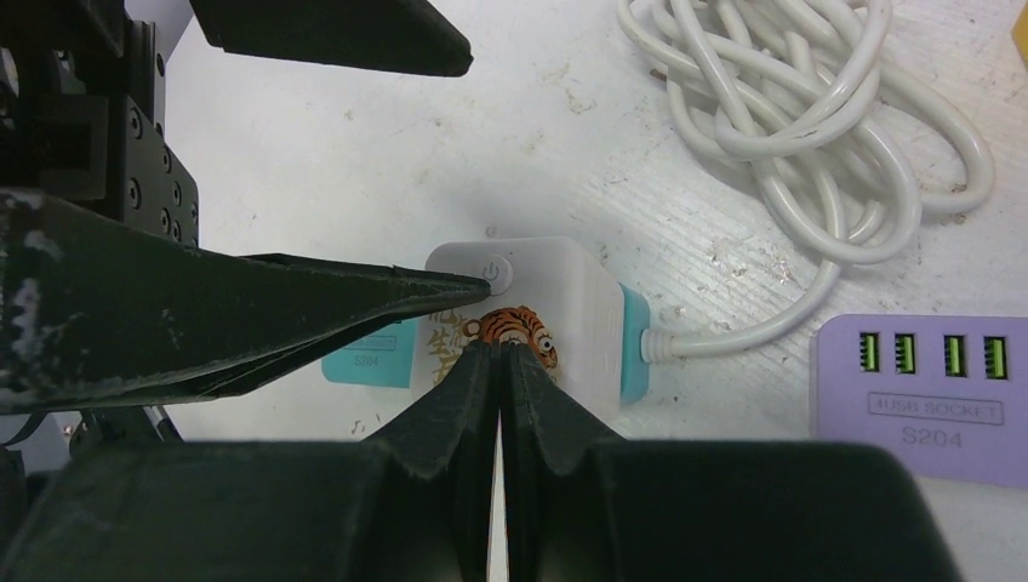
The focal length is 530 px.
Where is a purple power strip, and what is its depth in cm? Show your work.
Location: (943, 418)
Endpoints: (918, 474), (921, 316)
Size in the image = sqrt((921 - 918)**2 + (474 - 316)**2) = 158 px
Real size ~ 4.8 cm
Depth = focal length * real size / size in the image = 530 * 4.8 / 158 = 16.1 cm
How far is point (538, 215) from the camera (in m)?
0.262
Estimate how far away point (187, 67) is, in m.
0.428
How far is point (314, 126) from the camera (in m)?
0.346
